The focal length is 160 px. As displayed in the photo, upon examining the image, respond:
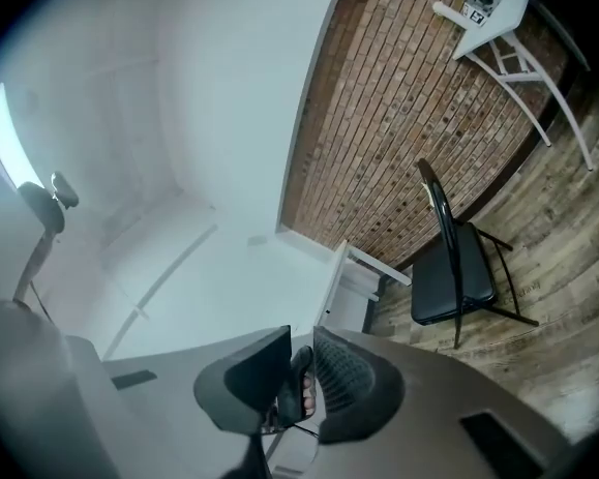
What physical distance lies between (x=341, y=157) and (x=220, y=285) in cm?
147.3

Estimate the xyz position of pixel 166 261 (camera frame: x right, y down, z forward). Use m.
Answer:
(-1.388, 0.208, 1.328)

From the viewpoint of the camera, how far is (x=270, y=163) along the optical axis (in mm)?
1126

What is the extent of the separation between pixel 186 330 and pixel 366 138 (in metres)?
2.004

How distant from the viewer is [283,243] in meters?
1.666

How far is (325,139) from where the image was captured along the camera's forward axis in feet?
3.186

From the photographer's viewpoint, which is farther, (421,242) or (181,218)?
(181,218)

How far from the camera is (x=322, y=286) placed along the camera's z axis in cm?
116.0

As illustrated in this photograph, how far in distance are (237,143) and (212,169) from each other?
0.498 m

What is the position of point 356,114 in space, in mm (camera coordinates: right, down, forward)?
(340, -766, 782)

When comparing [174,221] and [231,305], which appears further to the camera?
[174,221]

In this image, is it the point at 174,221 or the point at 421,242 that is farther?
the point at 174,221

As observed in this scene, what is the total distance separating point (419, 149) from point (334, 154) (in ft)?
1.819

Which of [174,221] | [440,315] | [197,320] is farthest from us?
[174,221]

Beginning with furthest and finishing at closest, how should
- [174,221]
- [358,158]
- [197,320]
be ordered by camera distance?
[174,221]
[197,320]
[358,158]

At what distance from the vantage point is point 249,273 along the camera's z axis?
4.767 feet

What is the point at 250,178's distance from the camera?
1305 millimetres

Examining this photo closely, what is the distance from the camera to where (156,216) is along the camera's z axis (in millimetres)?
1597

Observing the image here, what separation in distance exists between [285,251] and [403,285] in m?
1.233

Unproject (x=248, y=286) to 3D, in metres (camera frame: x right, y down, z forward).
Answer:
(-0.476, 0.433, 1.383)

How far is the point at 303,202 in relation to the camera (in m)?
1.429

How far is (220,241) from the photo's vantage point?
1598mm

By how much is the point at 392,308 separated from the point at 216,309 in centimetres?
160.8
